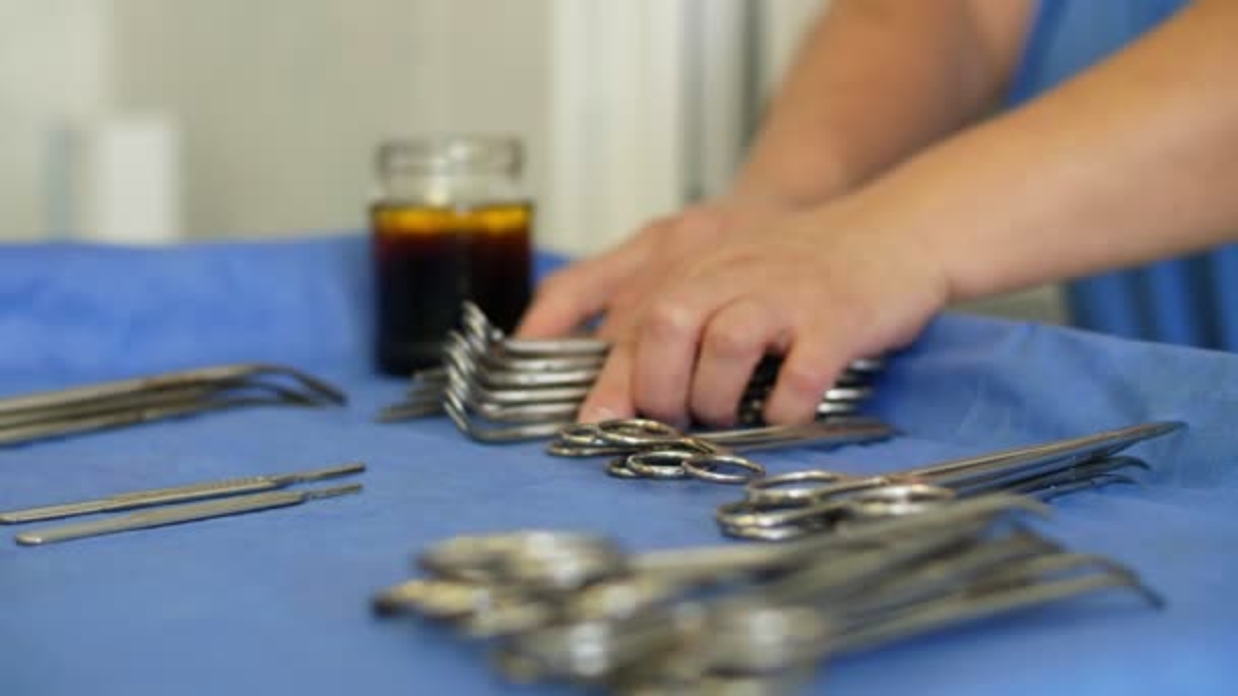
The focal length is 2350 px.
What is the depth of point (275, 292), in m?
1.321
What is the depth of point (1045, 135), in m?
1.066
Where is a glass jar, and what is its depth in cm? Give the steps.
Location: (446, 243)
Edge pixels: (412, 371), (473, 137)
Size in pixels = sqrt((473 - 412)^2 + (371 - 137)^2) = 242 px
True size ≈ 12.9 cm
Depth = focal length * true size / size in pixels = 2350 * 12.9 / 242 = 125.3 cm
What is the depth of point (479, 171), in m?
1.282
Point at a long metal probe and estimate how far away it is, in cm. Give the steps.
Location: (182, 513)
Edge pixels: (15, 538), (357, 485)
Size in pixels = sqrt((357 - 15)^2 + (538 - 485)^2) = 346 px
True size ≈ 13.1 cm
Depth = focal length * true size / size in pixels = 2350 * 13.1 / 346 = 89.0 cm
